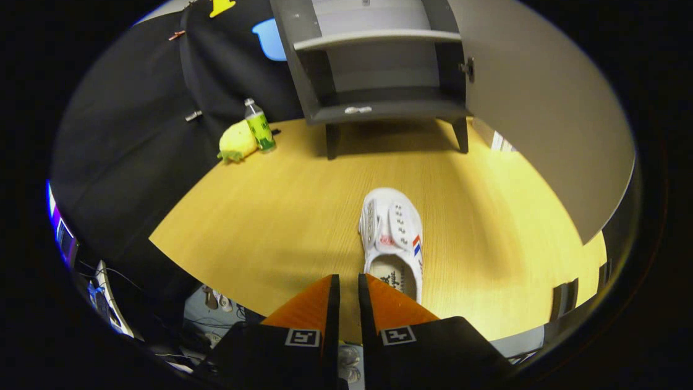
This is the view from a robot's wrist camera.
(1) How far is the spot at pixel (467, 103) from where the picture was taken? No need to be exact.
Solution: 33 cm
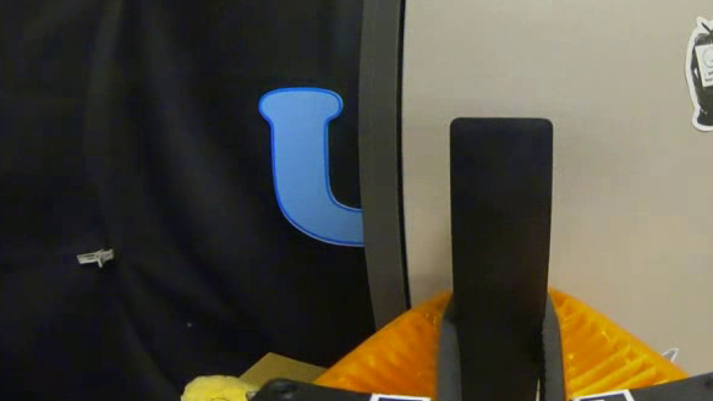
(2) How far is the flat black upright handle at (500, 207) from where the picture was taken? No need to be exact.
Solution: 11 cm
